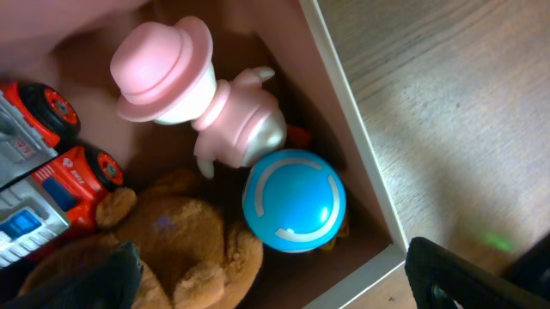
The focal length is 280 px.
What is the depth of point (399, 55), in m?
0.232
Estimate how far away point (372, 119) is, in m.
0.239
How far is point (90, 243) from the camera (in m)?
0.130
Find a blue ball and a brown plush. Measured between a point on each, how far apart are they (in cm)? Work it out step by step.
Blue ball: at (295, 193), depth ~ 14.0 cm
Brown plush: at (199, 253), depth ~ 14.1 cm
Offset across the image ~ 5.7 cm
Depth offset = 14.1 - 14.0 = 0.1 cm
Distance = sqrt(offset across the image**2 + depth offset**2) = sqrt(5.7**2 + 0.1**2) = 5.7 cm
